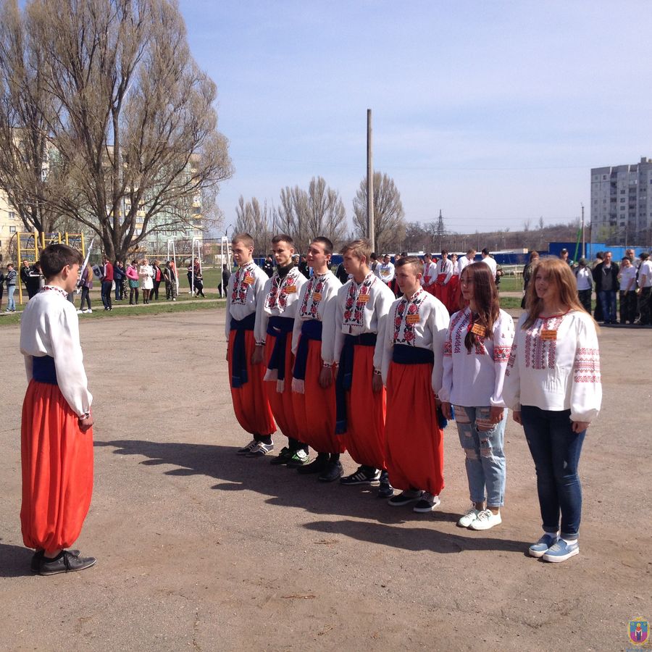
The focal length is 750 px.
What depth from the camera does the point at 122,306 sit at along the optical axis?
27031 millimetres

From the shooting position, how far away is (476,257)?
2181 cm

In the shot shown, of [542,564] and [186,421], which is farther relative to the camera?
[186,421]

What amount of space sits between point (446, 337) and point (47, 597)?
3.06 m

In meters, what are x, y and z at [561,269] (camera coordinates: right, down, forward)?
(1.42, -0.34, 4.50)

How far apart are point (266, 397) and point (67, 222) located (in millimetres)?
38951

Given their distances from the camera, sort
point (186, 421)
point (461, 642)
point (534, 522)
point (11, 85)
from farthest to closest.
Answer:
point (11, 85) → point (186, 421) → point (534, 522) → point (461, 642)

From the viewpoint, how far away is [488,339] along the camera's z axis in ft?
16.7

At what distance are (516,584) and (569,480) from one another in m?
0.72

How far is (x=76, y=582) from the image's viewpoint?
177 inches

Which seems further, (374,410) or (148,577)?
(374,410)

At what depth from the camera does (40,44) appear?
32625 mm

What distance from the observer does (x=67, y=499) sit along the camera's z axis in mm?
4539

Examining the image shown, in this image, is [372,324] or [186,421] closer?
[372,324]

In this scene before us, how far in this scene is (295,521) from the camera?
546 centimetres

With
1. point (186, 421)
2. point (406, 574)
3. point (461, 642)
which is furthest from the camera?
point (186, 421)

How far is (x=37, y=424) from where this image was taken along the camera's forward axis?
4.53 meters

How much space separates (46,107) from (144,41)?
19.4 ft

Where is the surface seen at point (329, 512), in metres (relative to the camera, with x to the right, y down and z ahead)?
(0.02, 1.42, 5.68)

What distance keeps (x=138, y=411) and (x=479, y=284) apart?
552 cm

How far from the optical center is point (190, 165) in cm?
3631

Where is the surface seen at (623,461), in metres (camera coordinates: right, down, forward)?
(2.71, 1.24, 6.80)

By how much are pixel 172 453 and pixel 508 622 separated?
13.9 ft
